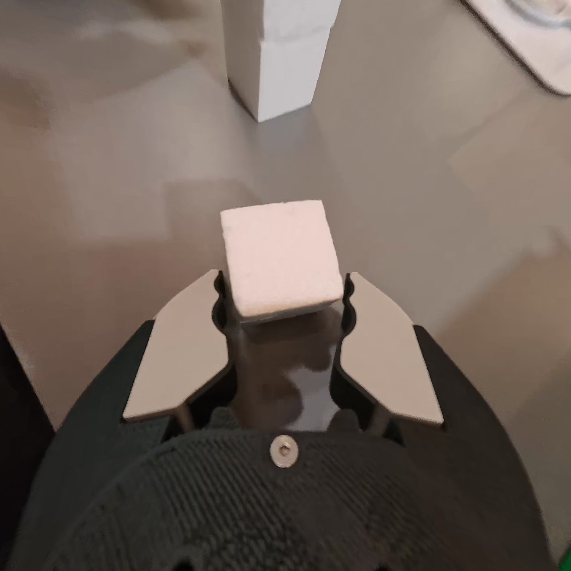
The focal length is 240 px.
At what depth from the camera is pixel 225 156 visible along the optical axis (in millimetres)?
169

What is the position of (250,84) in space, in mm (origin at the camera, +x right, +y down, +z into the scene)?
(-23, -134, 160)

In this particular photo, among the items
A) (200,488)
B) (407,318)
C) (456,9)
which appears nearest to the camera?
(200,488)

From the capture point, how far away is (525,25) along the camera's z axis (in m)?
0.247

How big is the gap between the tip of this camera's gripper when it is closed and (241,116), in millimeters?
127

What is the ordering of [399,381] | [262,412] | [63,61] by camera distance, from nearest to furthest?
[399,381] → [262,412] → [63,61]

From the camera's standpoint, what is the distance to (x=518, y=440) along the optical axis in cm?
15.0

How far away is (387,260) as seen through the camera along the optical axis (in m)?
0.168

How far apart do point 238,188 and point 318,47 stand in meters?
0.099

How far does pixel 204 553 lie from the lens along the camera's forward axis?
0.125 ft

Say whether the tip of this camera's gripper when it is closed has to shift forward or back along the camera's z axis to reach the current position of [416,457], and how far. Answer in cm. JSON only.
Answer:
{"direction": "back", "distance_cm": 9.6}

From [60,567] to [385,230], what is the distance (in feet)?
0.631

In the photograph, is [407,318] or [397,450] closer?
[397,450]

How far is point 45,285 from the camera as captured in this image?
134 mm

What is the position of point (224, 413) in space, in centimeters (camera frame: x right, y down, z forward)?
(-1.5, 3.2, 6.0)

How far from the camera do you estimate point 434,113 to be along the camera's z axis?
0.677ft

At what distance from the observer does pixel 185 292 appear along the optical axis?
0.347ft

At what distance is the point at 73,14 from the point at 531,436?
0.433m

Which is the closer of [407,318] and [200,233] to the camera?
[407,318]

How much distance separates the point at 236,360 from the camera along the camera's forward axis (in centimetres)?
13.9

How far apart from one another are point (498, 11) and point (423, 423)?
409 millimetres

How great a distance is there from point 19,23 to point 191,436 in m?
0.299

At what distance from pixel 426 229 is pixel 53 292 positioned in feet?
0.797

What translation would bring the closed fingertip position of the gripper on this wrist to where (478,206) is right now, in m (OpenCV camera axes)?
(0.153, -0.056, 0.044)

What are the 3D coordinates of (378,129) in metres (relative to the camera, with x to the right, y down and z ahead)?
(0.075, -0.126, 0.194)

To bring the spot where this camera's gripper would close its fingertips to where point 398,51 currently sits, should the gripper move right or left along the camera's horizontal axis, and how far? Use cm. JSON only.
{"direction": "right", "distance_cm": 10.3}
